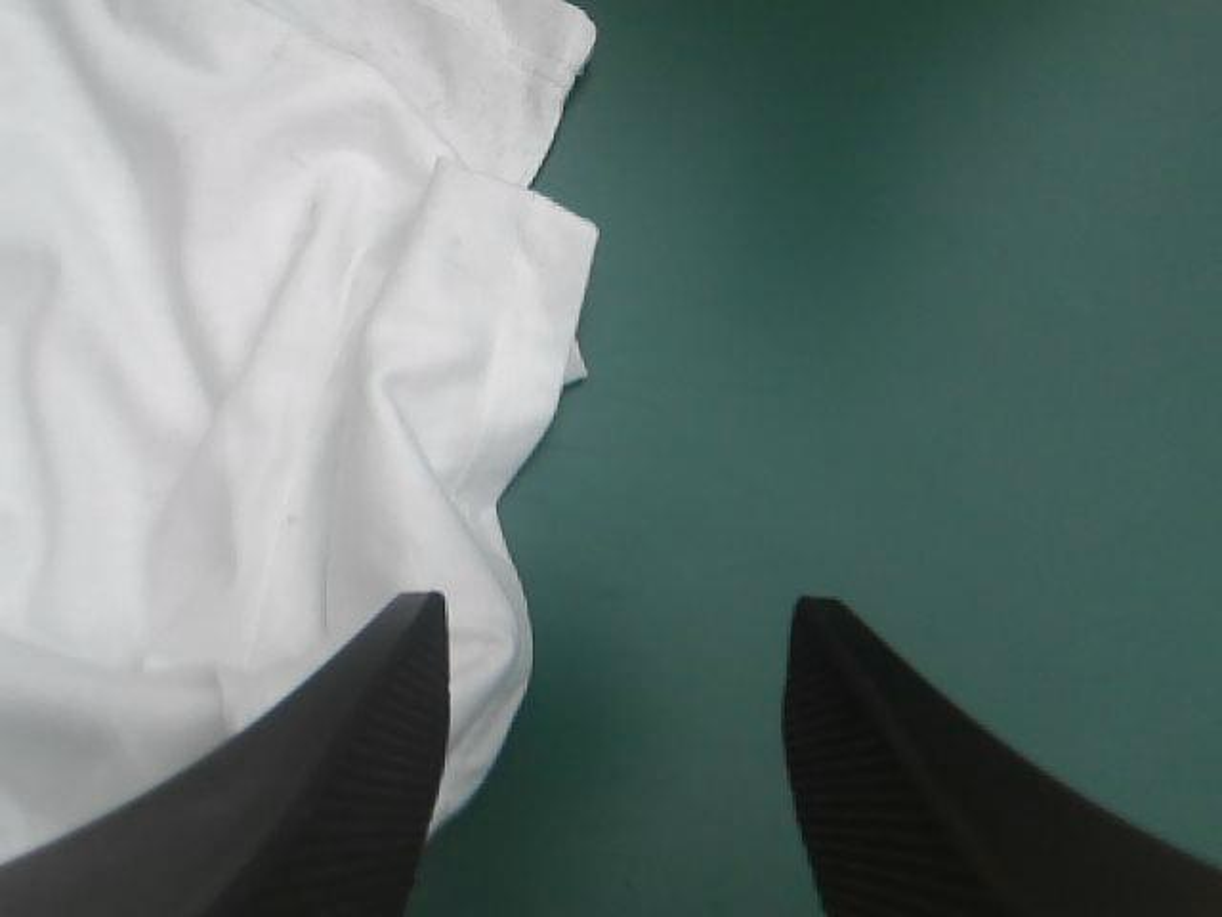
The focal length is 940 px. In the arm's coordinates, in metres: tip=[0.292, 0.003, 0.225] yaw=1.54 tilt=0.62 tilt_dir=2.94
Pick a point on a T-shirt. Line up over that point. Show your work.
T-shirt: pixel (291, 285)
Spot straight below the gripper: (546, 657)
Gap right in the image ≈ -0.077 m
Gap up in the image ≈ 0.102 m
Image right, in the arm's axes = (cos(yaw), sin(yaw)) = (cos(1.54), sin(1.54)) = (0.031, 1.000)
Image up, in the arm's axes = (-sin(yaw), cos(yaw)) = (-1.000, 0.031)
Move = gap right × image right + gap up × image up = -0.077 × (0.031, 1.000) + 0.102 × (-1.000, 0.031) = (-0.104, -0.074) m
Target = tip + move = (0.292, 0.003) + (-0.104, -0.074) = (0.188, -0.071) m
Distance to move = √((-0.104)² + (-0.074)²) = 0.128 m
Lined up to begin with (within 0.02 m)? 0.128 ≥ 0.02, so no
